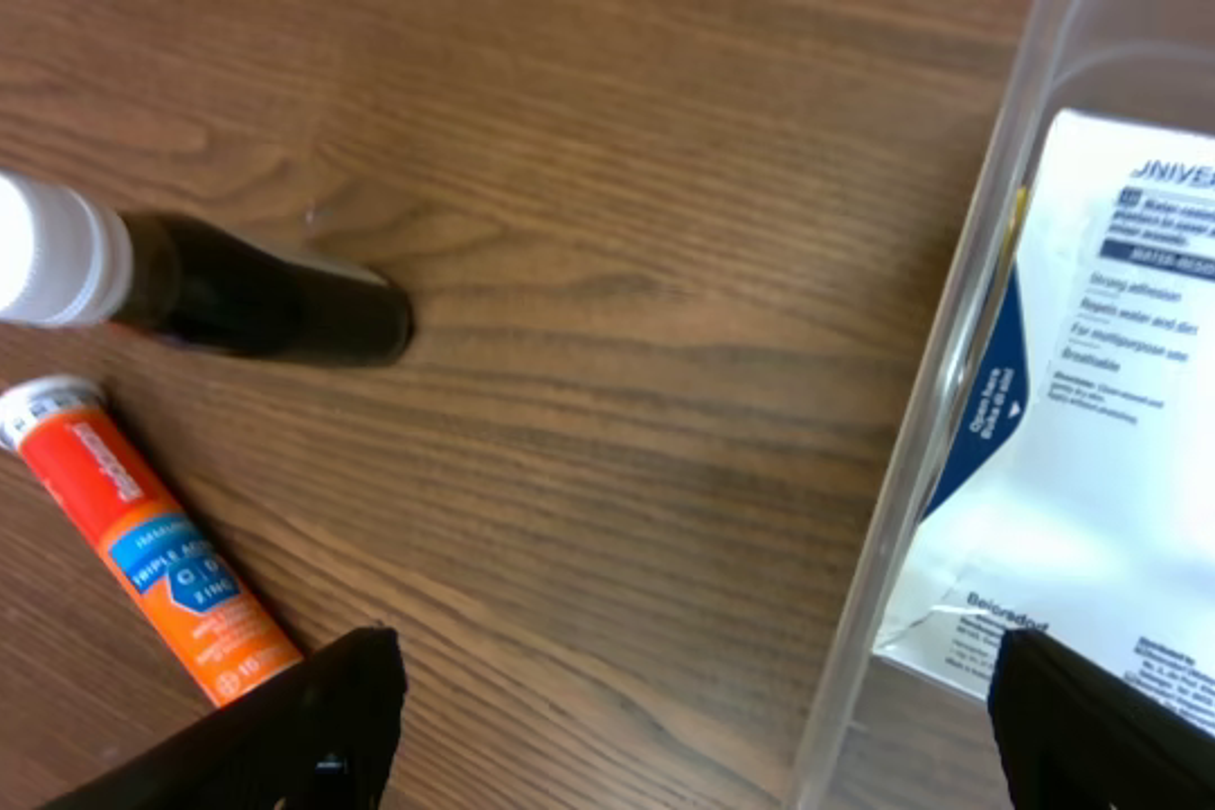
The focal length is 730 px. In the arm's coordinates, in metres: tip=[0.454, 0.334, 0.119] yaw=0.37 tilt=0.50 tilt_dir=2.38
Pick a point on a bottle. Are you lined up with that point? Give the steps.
Bottle: at (86, 266)
Spot straight below the gripper: (782, 528)
Error right in the image ~ -0.136 m
Error up in the image ~ 0.064 m
Image right, in the arm's axes = (cos(yaw), sin(yaw)) = (cos(0.37), sin(0.37)) = (0.932, 0.362)
Image up, in the arm's axes = (-sin(yaw), cos(yaw)) = (-0.362, 0.932)
Move = error right * image right + error up * image up = -0.136 * (0.932, 0.362) + 0.064 * (-0.362, 0.932) = (-0.150, 0.010) m
Target = tip + move = (0.454, 0.334) + (-0.150, 0.010) = (0.304, 0.344) m
Length of the move = sqrt((-0.150)**2 + 0.010**2) = 0.150 m
Lined up (within 0.02 m)? 0.150 >= 0.02, so no
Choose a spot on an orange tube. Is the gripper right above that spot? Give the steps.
Orange tube: at (46, 419)
Spot straight below the gripper: (782, 528)
Error right in the image ~ -0.252 m
Error up in the image ~ 0.029 m
Image right, in the arm's axes = (cos(yaw), sin(yaw)) = (cos(0.37), sin(0.37)) = (0.932, 0.362)
Image up, in the arm's axes = (-sin(yaw), cos(yaw)) = (-0.362, 0.932)
Move = error right * image right + error up * image up = -0.252 * (0.932, 0.362) + 0.029 * (-0.362, 0.932) = (-0.245, -0.064) m
Target = tip + move = (0.454, 0.334) + (-0.245, -0.064) = (0.209, 0.270) m
Length of the move = sqrt((-0.245)**2 + (-0.064)**2) = 0.253 m
Lined up (within 0.02 m)? 0.253 >= 0.02, so no
